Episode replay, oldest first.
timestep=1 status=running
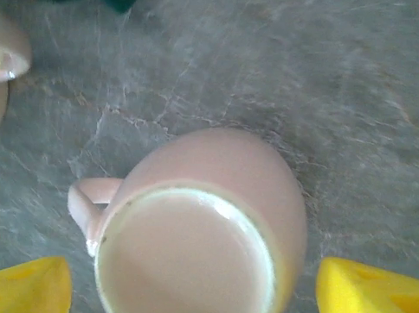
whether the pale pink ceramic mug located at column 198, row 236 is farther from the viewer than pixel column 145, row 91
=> No
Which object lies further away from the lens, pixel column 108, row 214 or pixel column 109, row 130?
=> Pixel column 109, row 130
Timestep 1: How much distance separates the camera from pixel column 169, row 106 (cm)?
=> ~19.4 cm
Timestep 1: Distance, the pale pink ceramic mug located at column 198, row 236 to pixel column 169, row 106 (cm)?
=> ~11.6 cm
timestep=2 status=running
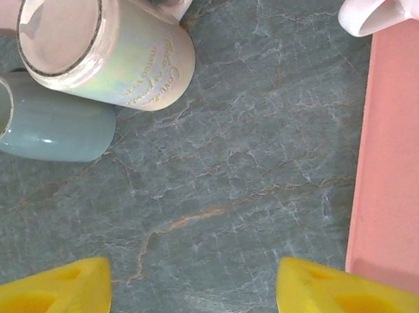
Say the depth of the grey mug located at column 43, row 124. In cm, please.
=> ~25.6 cm
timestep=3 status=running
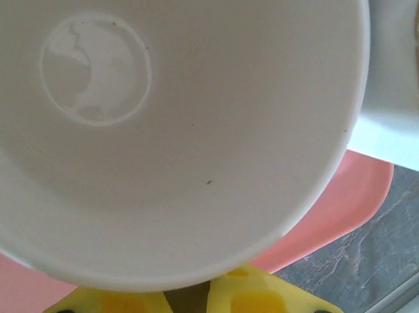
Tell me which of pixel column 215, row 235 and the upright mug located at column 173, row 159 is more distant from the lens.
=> The upright mug located at column 173, row 159
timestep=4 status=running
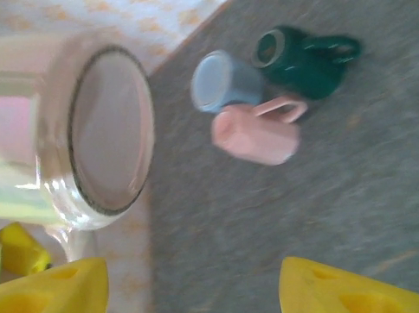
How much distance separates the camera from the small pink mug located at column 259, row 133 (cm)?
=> ~46.5 cm
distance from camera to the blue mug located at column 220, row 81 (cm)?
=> ~54.3 cm
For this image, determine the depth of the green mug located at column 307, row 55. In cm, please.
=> ~41.8 cm
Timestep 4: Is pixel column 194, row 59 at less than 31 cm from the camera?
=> No
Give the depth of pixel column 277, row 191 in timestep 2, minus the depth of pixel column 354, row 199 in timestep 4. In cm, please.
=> -16.4 cm
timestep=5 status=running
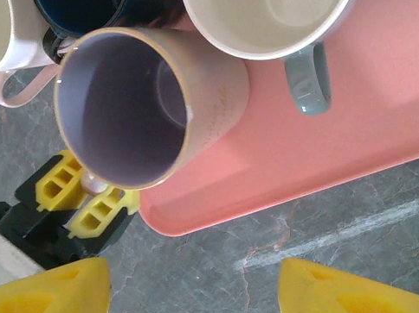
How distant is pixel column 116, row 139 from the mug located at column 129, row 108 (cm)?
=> ~3.2 cm
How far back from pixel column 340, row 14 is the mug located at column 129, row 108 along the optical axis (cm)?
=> ~9.8 cm
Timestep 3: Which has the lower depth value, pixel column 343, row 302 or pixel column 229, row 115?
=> Pixel column 229, row 115
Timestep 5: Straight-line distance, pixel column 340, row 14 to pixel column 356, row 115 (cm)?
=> ~11.5 cm
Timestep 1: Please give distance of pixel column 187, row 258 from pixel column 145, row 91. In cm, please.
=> ~12.6 cm
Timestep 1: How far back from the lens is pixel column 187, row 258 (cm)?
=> ~9.3 cm
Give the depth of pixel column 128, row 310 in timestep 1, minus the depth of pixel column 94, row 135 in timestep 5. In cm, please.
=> -11.0 cm
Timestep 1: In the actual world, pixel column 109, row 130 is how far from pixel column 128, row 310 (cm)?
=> ~12.6 cm
